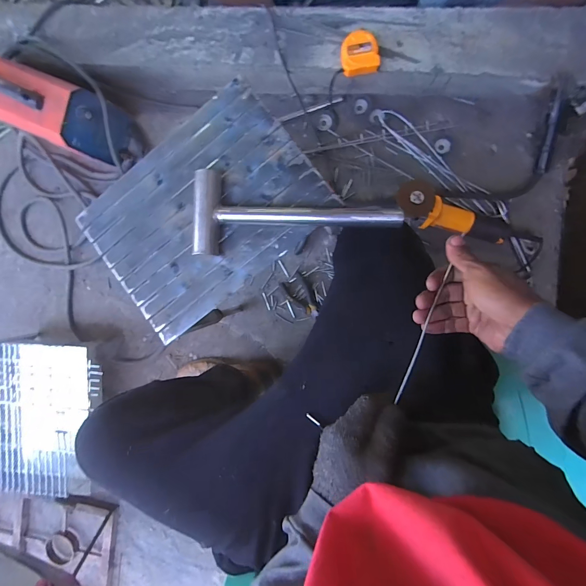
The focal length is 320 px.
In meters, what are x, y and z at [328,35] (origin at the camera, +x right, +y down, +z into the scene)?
(0.084, -0.604, 0.747)

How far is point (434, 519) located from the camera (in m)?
0.18

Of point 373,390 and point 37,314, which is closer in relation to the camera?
point 373,390

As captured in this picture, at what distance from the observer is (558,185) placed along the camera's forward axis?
2.502 feet

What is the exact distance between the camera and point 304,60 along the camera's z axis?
0.75 meters

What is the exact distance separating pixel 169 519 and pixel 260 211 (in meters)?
0.42

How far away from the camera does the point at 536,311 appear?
287 millimetres

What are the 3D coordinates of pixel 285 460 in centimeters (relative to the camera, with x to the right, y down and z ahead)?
(-1.0, 21.4, 40.5)

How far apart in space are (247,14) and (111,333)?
3.003 feet

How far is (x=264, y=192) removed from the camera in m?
0.48

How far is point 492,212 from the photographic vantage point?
78.5cm

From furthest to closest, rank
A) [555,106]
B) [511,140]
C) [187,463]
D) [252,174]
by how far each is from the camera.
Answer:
[511,140], [555,106], [252,174], [187,463]

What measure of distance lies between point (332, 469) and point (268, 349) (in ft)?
1.89

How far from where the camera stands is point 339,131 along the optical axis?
2.723 ft

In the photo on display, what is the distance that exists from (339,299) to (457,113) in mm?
649

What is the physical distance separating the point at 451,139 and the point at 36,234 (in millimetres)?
1197

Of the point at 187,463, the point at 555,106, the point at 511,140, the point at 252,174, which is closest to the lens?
the point at 187,463

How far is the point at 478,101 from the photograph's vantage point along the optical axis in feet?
2.50

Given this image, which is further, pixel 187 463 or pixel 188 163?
pixel 188 163

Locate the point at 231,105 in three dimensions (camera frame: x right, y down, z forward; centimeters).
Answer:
(-9.3, -28.4, 48.2)

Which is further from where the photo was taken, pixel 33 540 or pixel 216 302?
pixel 33 540

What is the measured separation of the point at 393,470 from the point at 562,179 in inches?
32.40

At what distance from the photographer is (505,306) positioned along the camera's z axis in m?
0.31
